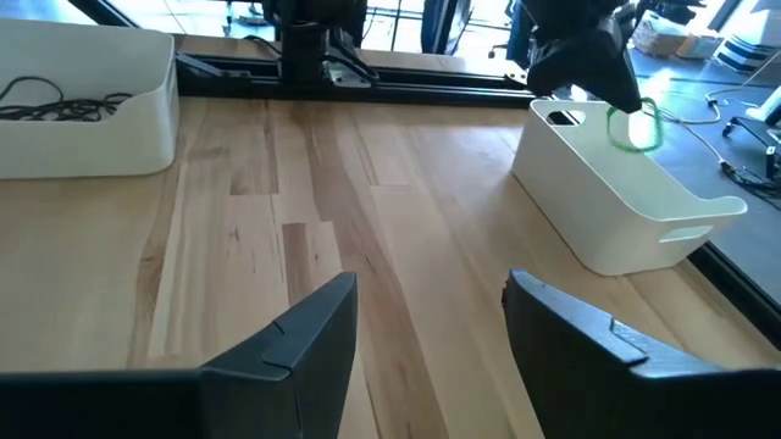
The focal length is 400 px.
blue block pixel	no blue block in view
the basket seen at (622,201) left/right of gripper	right
